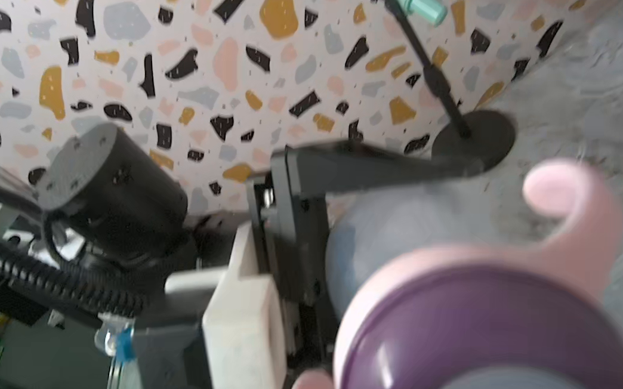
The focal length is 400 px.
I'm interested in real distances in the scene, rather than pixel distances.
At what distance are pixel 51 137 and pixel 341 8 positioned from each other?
0.482m

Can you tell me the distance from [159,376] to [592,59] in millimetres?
681

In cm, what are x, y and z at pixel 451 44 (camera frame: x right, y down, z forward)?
(21.7, -22.2, 67.3)

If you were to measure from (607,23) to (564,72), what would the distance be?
0.286 feet

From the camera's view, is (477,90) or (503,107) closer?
(503,107)

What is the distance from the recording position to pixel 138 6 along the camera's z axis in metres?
0.538

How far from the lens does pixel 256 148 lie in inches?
27.18

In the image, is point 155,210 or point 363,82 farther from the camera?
point 363,82

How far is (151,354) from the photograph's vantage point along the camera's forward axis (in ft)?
0.394

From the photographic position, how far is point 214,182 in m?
0.704

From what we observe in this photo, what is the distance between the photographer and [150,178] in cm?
20.6

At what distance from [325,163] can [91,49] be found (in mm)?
524

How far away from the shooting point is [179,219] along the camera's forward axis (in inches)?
8.66

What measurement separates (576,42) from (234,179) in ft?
1.829

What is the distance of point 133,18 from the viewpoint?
54.4 cm

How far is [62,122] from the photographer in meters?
0.586

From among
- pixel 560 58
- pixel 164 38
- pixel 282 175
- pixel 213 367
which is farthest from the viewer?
pixel 560 58

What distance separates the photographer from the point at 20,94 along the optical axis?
0.550 meters

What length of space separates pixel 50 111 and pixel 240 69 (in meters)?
0.294

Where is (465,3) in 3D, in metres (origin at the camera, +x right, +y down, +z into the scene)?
(0.227, -0.269, 0.642)

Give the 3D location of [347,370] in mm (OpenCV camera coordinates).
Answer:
(7, 37, 90)

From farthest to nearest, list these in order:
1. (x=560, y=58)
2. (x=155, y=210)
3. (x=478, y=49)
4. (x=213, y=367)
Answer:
(x=478, y=49) → (x=560, y=58) → (x=155, y=210) → (x=213, y=367)

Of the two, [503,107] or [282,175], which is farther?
[503,107]
